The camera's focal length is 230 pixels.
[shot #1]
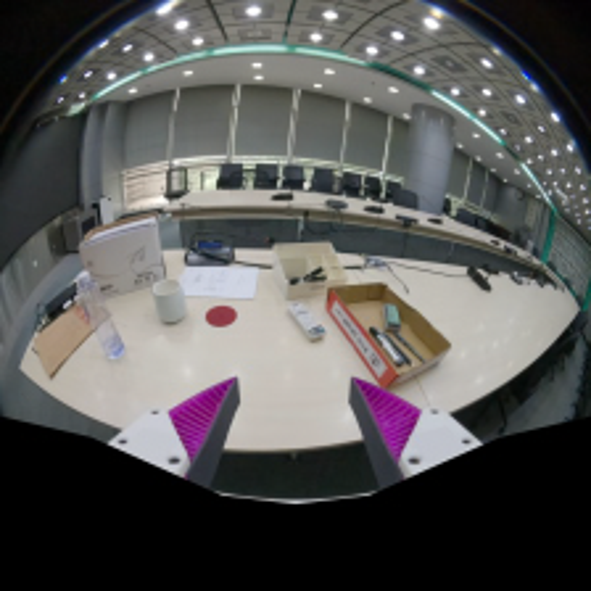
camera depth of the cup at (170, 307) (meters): 0.54
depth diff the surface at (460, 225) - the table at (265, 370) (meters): 2.28
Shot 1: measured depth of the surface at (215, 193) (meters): 2.33
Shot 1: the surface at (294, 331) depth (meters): 0.62
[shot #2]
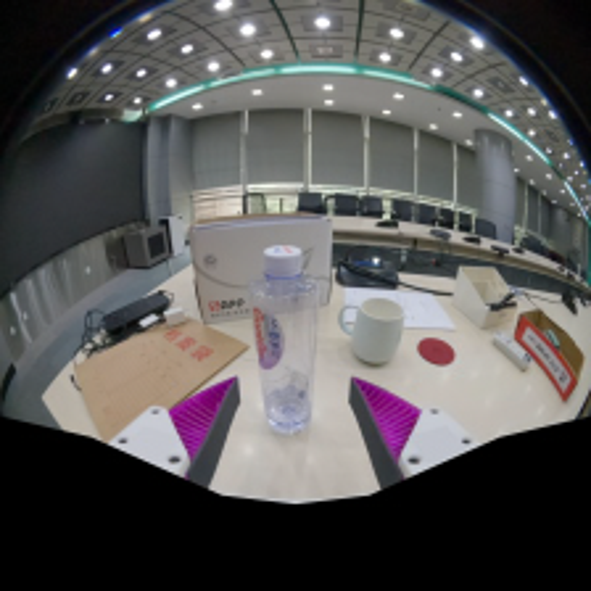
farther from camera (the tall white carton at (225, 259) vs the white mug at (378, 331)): tall white carton
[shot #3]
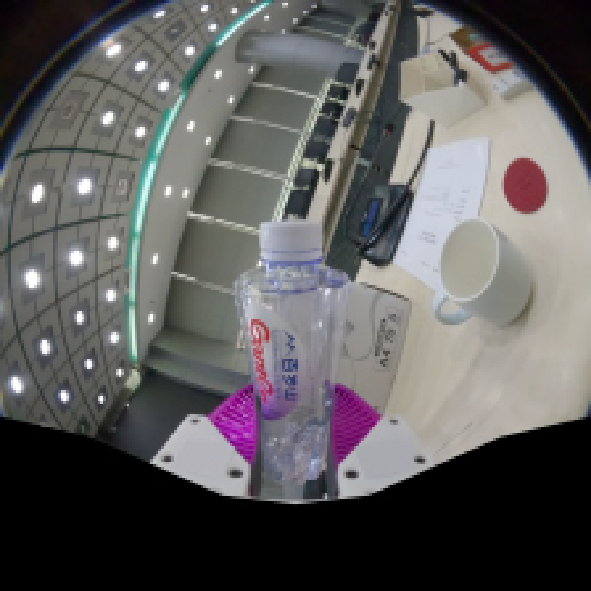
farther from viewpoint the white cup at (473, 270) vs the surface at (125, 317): surface at (125, 317)
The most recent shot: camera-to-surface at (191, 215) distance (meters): 4.62
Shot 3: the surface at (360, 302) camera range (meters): 0.35
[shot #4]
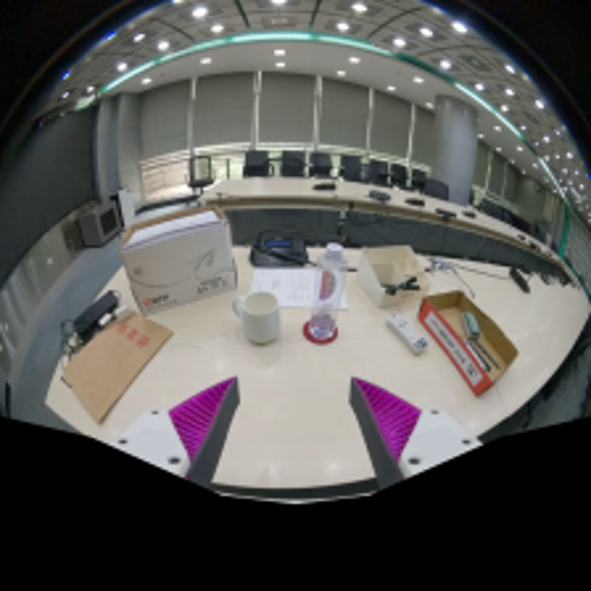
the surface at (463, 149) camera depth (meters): 2.79
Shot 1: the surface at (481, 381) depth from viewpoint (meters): 0.48
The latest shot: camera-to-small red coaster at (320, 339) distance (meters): 0.56
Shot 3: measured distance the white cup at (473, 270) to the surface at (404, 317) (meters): 0.19
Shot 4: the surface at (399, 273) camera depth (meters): 0.69
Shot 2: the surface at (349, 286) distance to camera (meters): 0.70
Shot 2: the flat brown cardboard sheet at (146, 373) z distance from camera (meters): 0.34
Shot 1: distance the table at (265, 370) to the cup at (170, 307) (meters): 0.30
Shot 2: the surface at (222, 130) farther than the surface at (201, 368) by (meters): 3.62
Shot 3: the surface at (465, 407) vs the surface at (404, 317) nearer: surface at (465, 407)
